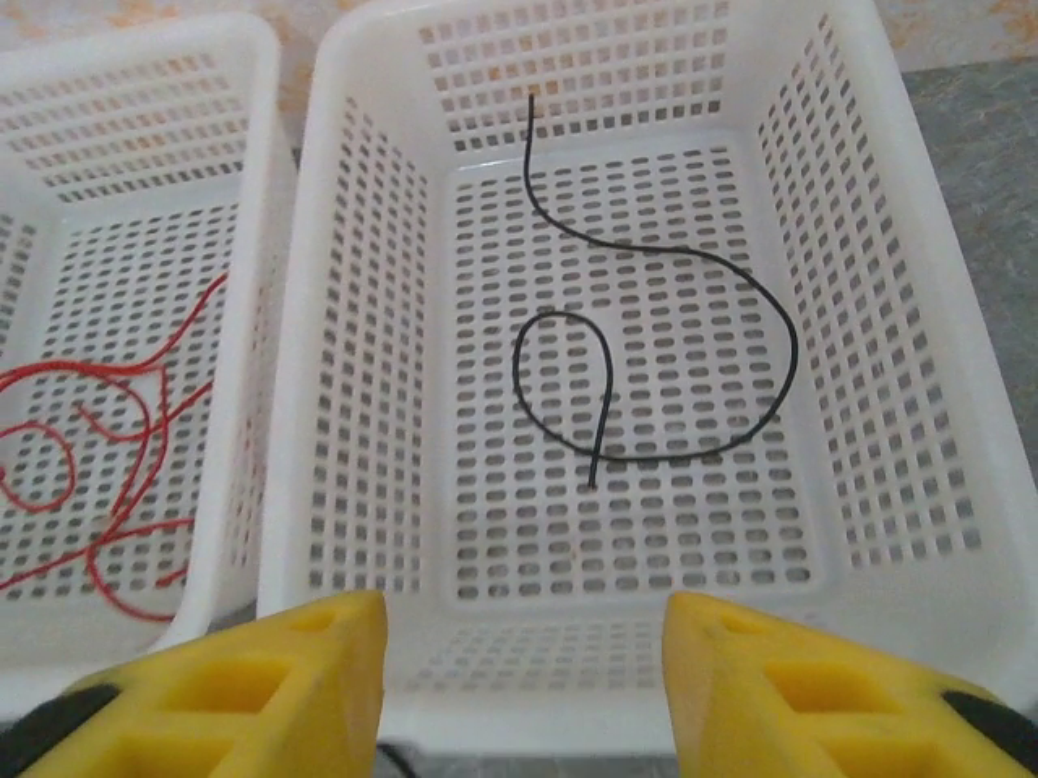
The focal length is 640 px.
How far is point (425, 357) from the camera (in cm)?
35.2
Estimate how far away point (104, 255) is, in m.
0.437
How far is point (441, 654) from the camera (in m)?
0.260
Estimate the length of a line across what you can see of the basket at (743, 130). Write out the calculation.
Physical size ≈ 26.7 cm
Opposite edges: (278, 376), (998, 376)
Size in the image = 998 − 278 = 720 px
